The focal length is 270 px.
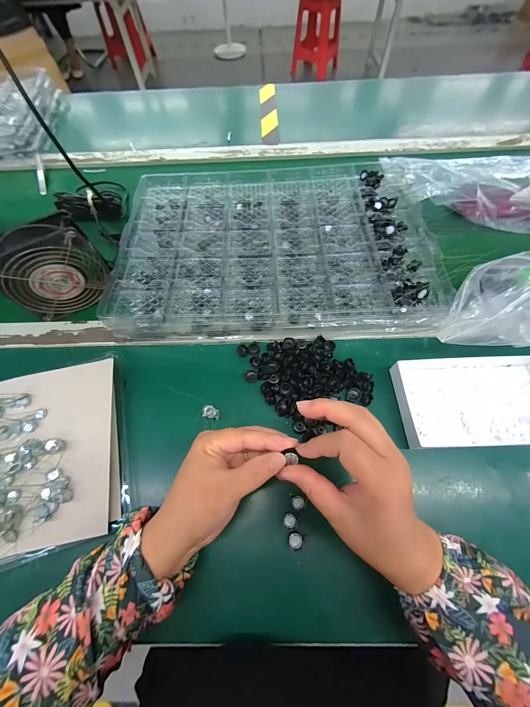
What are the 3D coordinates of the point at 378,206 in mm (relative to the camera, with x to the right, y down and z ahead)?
(178, -231, 418)

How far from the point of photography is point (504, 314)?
10.94 inches

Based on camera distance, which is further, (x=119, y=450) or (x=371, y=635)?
(x=119, y=450)

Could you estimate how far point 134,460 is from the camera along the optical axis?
303mm

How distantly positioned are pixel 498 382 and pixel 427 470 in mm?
149

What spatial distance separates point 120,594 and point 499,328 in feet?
1.376

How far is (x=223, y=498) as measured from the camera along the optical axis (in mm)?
193

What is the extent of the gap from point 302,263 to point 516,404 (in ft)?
1.048

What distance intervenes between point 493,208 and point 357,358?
37.9cm

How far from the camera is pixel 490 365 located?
0.336m

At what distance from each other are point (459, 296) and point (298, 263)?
203 millimetres

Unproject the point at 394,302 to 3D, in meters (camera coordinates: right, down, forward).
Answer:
(0.162, -0.064, 0.335)

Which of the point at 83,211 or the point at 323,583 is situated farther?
the point at 83,211

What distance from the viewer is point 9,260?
31.2cm

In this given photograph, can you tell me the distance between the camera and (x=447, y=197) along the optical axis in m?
0.473

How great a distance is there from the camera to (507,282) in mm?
339

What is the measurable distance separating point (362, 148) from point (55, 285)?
2.085 feet

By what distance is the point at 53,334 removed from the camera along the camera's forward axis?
0.385m

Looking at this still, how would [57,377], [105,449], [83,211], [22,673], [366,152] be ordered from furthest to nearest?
[366,152], [83,211], [57,377], [105,449], [22,673]

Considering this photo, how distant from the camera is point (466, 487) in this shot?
0.282 m

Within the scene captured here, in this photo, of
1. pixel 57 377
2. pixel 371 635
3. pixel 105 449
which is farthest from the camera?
pixel 57 377

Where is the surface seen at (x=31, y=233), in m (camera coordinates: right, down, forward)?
(-0.294, -0.151, 0.336)
